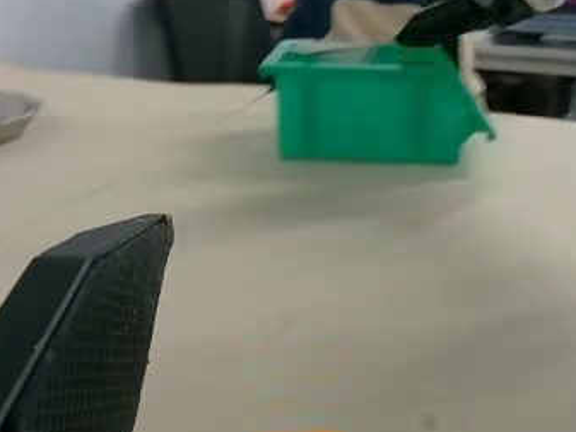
The spot at (397,125) is how far from the camera? Answer in mm. Reply in plain English.

About 515 mm from the camera.

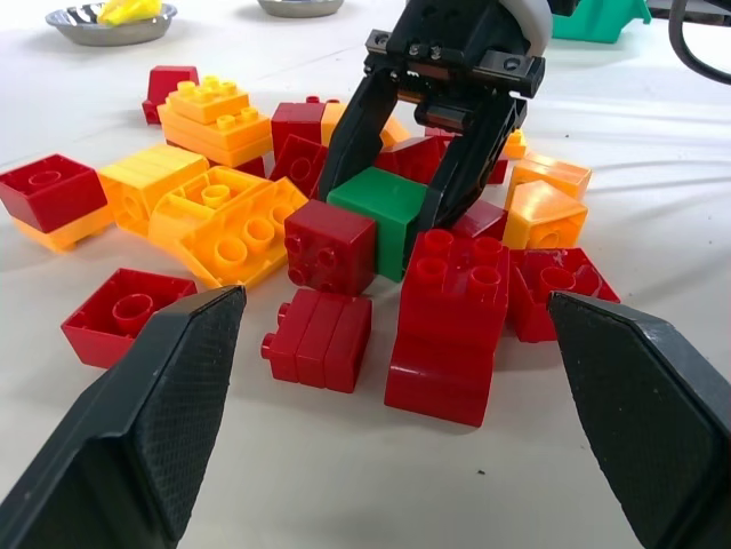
The spot at (209,355) is how far from the camera? Answer in mm. Reply in plain English.

About 81 mm from the camera.

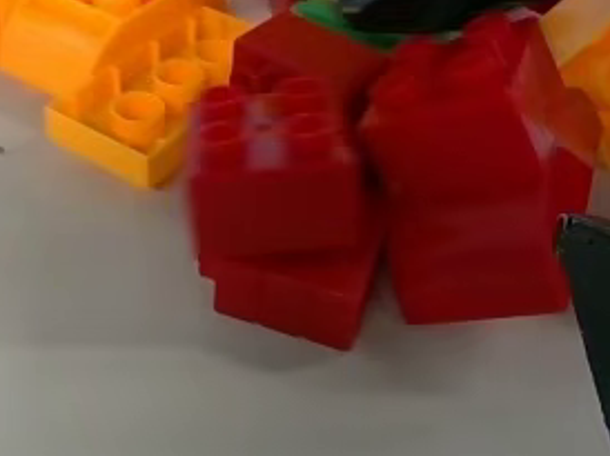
The spot at (332,328) is how far from the camera? Answer in mm. Reply in plain English.

About 172 mm from the camera.

